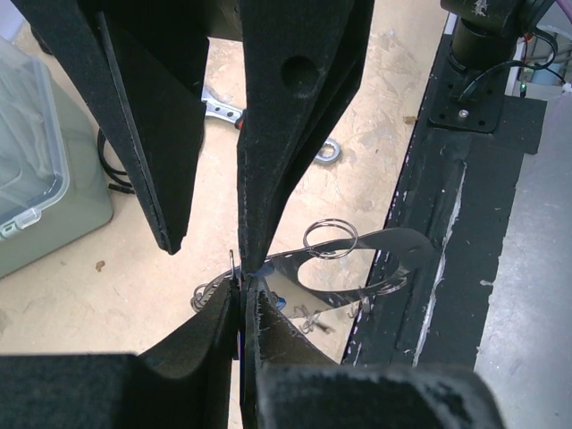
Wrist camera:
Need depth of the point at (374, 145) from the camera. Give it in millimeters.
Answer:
Approximately 457 millimeters
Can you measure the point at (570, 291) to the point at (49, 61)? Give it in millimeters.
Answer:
Approximately 782 millimeters
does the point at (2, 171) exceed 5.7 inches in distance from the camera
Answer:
Yes
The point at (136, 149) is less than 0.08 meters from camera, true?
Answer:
No
